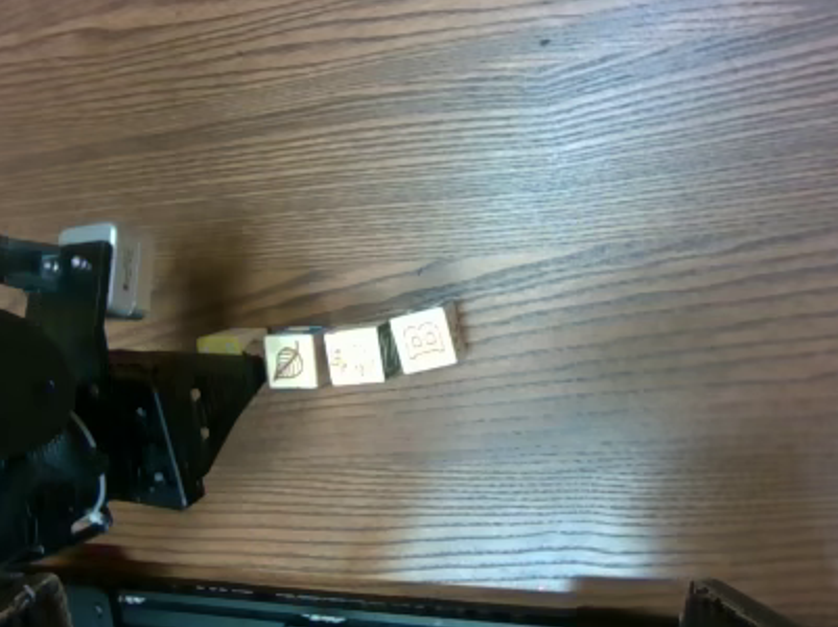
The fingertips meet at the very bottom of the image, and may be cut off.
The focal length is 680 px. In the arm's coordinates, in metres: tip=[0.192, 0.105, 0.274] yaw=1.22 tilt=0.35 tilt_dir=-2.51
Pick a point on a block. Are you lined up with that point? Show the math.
Block: pixel (425, 329)
Where the gripper would land: (530, 312)
Gap right in the image: about -0.051 m
Gap up in the image: about -0.007 m
Image right, in the arm's axes = (cos(yaw), sin(yaw)) = (cos(1.22), sin(1.22)) = (0.344, 0.939)
Image up, in the arm's axes = (-sin(yaw), cos(yaw)) = (-0.939, 0.344)
Move = gap right * image right + gap up * image up = -0.051 * (0.344, 0.939) + (-0.007) * (-0.939, 0.344) = (-0.011, -0.050) m
New position = tip + move = (0.192, 0.105) + (-0.011, -0.050) = (0.181, 0.055) m
Distance to move = sqrt((-0.011)^2 + (-0.050)^2) = 0.051 m
Lined up (within 0.02 m)? 0.051 >= 0.02, so no
